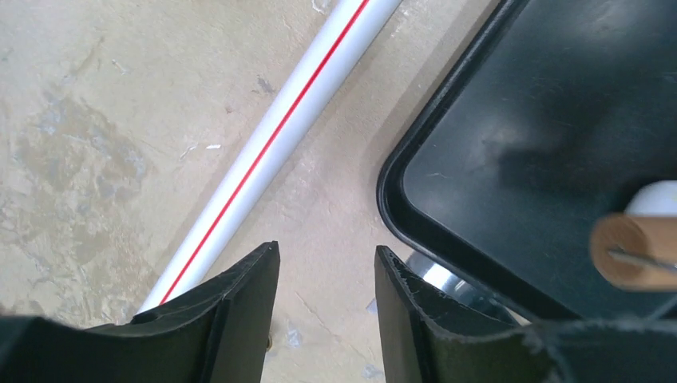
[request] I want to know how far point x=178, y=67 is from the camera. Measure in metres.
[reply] 0.206
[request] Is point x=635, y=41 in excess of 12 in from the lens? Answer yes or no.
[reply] no
